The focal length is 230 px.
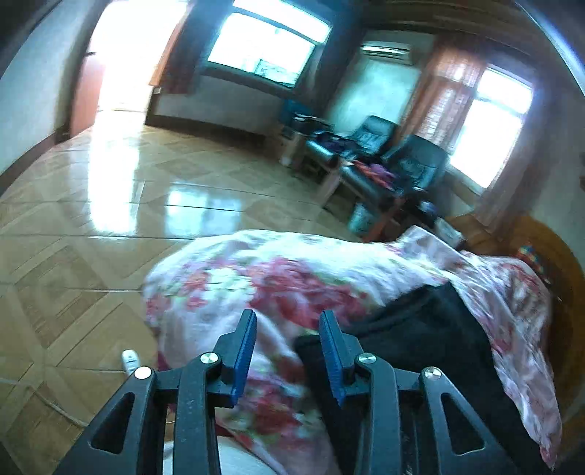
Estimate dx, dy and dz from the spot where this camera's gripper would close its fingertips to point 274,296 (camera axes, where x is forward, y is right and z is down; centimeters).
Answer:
(7.3, -1.2, 0.3)

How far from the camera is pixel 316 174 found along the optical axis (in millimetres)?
2556

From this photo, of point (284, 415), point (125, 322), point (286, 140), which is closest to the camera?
point (284, 415)

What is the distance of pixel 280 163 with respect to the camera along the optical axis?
104.43 inches

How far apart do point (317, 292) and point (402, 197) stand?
156.6cm

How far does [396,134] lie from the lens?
6.322 feet

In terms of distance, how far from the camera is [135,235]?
91.0 cm

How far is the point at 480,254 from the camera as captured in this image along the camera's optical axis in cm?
132.0

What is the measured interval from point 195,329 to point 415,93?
2754 millimetres

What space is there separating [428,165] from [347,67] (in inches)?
86.12

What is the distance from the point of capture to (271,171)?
7.445ft

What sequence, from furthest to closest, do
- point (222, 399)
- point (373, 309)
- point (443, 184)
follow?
point (443, 184), point (373, 309), point (222, 399)

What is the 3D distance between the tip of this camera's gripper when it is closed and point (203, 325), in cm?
8.7

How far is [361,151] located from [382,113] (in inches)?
29.93

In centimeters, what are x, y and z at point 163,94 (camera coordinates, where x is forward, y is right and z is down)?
(196.9, -157.4, -203.3)

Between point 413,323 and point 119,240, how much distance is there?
3.712ft

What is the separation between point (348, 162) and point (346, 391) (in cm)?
199.4

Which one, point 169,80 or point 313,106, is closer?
point 169,80

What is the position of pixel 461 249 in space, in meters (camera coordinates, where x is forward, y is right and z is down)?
(1.439, 1.414, -0.052)

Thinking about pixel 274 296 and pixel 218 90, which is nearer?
pixel 274 296

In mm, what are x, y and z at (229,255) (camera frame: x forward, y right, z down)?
(253, -68, 0)

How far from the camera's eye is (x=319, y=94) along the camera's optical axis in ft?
8.849

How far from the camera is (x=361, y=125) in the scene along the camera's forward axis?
88.89 inches

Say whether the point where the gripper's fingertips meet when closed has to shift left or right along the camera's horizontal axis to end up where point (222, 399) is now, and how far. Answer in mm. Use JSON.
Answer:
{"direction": "left", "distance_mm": 22}

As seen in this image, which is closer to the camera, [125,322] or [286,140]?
[125,322]

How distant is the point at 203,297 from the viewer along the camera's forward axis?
7.65 inches

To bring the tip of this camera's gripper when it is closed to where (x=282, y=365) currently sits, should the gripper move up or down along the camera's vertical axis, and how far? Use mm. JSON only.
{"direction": "down", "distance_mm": 54}
